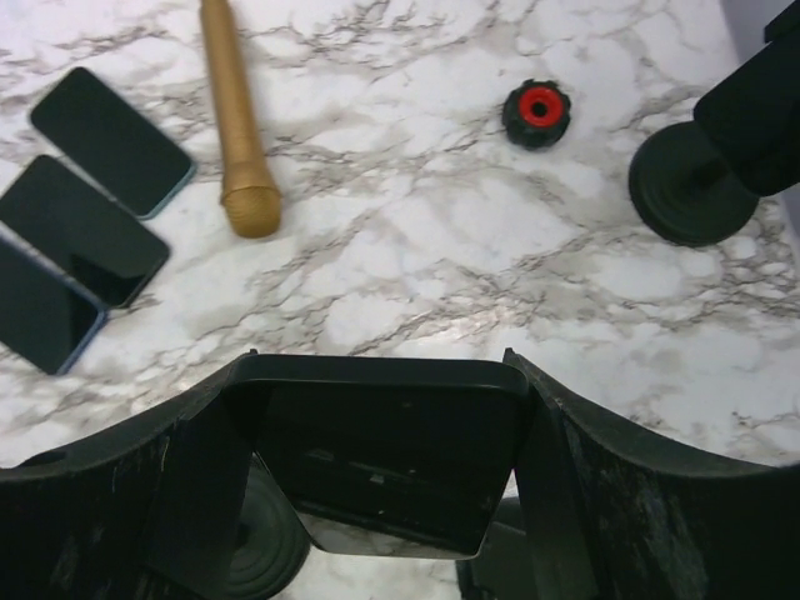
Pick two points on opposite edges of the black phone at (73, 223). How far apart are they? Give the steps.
Actual span ≈ 14.8 cm
Edges: (17, 179), (147, 282)
Span in the image = √((147 − 17)² + (282 − 179)²) = 166 px
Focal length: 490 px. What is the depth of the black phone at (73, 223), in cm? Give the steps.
Distance from the camera = focal length × actual span ÷ span in the image = 490 × 14.8 ÷ 166 = 43.7 cm
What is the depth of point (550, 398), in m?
0.105
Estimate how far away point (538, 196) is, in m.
0.434
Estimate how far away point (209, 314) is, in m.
0.415
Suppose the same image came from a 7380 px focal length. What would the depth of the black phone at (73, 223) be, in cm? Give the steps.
Distance from the camera = focal length × actual span ÷ span in the image = 7380 × 14.8 ÷ 166 = 658.0 cm
